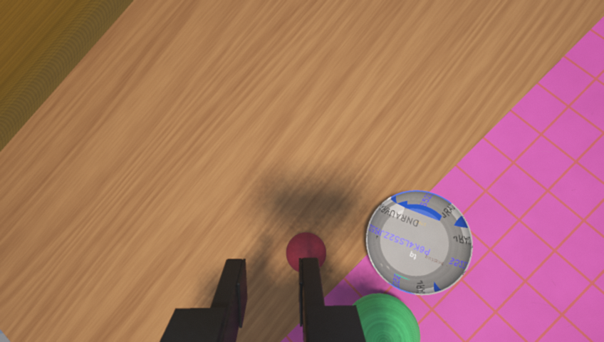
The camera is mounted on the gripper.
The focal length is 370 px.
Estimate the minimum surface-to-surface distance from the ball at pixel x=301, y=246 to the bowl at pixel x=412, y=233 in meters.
0.040

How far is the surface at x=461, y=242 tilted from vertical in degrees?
30

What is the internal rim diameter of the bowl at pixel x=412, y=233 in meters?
0.092

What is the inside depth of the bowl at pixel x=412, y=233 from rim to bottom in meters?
0.026

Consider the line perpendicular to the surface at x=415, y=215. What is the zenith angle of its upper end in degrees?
0

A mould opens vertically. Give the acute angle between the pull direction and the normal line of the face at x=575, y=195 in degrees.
0

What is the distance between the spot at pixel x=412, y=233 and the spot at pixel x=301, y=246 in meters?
0.111

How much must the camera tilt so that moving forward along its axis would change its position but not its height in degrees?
76

